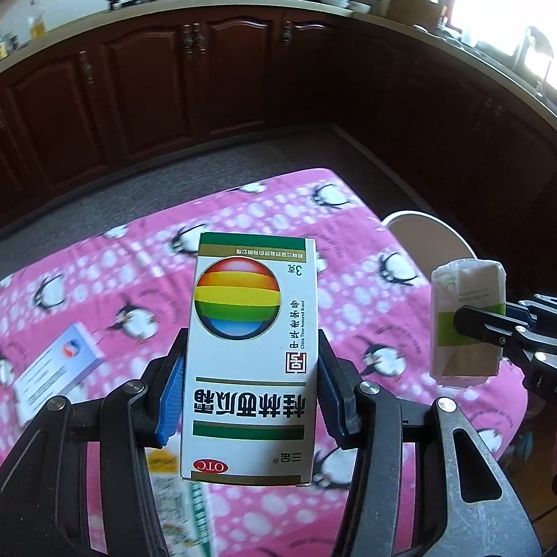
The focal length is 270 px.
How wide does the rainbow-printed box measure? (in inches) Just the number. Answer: 1.9
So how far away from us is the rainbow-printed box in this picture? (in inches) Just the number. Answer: 3.9
